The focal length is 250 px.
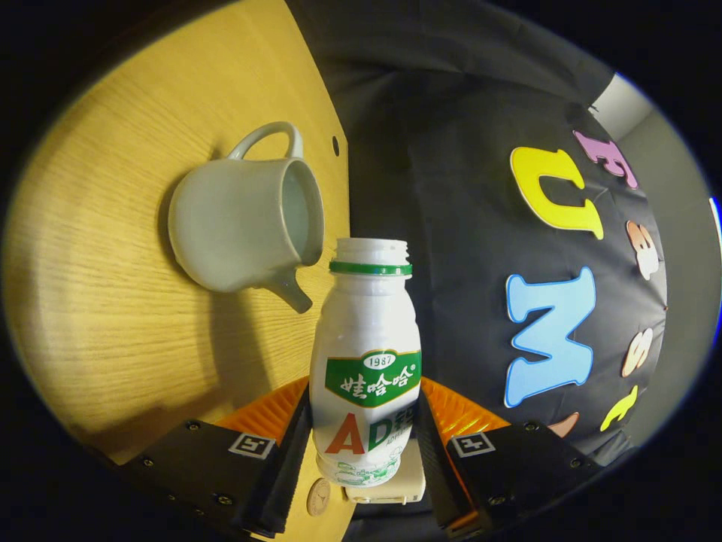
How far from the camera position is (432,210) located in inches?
19.11

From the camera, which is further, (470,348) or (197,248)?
(470,348)

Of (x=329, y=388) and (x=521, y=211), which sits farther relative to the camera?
(x=521, y=211)

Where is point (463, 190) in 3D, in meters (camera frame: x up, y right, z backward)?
(0.202, 0.226, -0.472)

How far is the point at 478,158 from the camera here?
47.0 centimetres

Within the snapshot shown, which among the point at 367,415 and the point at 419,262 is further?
the point at 419,262

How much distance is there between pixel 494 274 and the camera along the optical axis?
433 mm

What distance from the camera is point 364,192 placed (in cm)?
53.5

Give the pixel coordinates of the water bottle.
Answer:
(365, 361)

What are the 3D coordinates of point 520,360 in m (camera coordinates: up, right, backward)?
(-0.209, 0.335, -0.392)

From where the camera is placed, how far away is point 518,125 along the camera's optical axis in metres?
0.453

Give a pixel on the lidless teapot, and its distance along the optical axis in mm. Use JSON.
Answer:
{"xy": [247, 226], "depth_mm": 85}

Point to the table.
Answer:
(104, 301)

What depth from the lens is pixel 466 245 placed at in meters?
0.457

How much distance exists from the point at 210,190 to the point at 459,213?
48.3cm

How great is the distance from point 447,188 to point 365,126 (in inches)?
11.33

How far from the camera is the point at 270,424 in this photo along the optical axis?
77 millimetres

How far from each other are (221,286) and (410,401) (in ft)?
0.361

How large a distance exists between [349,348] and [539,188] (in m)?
0.605

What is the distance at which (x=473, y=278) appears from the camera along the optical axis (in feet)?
1.457
